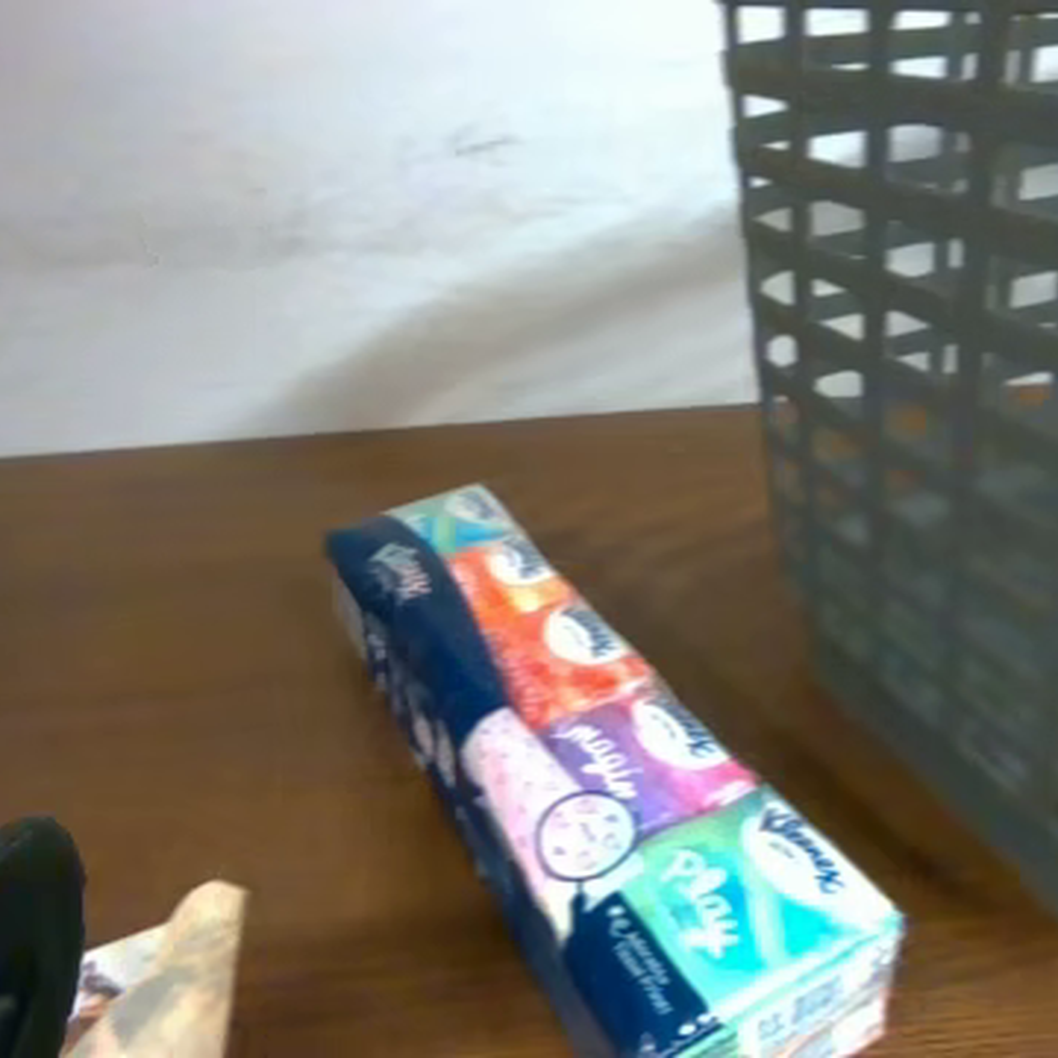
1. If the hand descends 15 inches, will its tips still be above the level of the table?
no
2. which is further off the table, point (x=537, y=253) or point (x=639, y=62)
point (x=639, y=62)
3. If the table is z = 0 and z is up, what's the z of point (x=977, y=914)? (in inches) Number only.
0.0
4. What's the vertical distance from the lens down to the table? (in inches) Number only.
9.8
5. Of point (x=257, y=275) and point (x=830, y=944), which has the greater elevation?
point (x=257, y=275)
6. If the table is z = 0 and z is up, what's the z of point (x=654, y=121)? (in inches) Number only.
6.9
